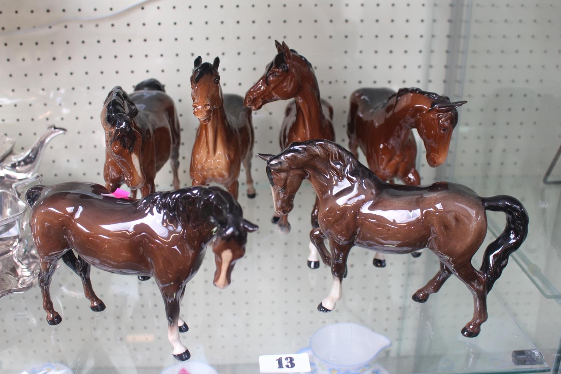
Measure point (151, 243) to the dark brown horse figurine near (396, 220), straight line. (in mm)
224 millimeters
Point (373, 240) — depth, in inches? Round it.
26 inches
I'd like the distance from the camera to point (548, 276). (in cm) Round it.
71 centimeters
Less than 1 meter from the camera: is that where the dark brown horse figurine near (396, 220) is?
Yes
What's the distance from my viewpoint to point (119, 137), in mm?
675 millimeters
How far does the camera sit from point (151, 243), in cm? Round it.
63 centimeters
